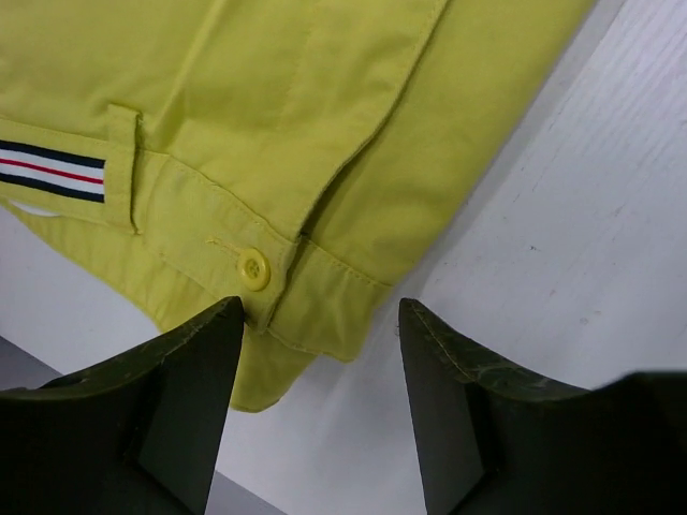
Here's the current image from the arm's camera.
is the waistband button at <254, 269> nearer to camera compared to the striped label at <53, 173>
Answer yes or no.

Yes

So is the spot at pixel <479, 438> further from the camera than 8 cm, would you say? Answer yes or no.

No

